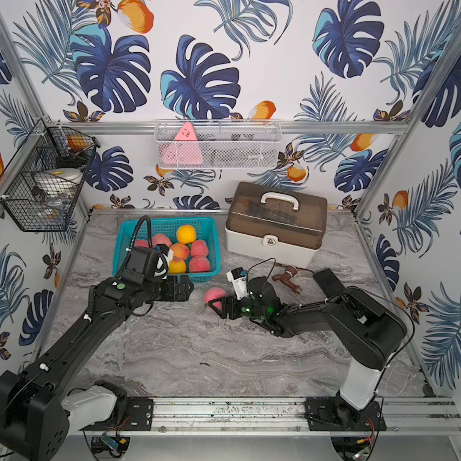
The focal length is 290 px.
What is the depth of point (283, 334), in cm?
72.3
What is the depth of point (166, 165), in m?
0.93
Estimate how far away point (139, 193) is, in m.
1.22
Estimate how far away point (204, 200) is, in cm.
123.1
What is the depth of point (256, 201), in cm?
98.2
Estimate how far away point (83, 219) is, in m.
1.26
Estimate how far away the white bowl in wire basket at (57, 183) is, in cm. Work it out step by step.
Physical size ≈ 11.6 cm
Edge pixels: (36, 183), (78, 183)
Size in pixels = 78 − 36 = 42 px
Distance from the camera = focal length × physical size / size in pixels = 290 × 11.6 / 42 = 80.1 cm
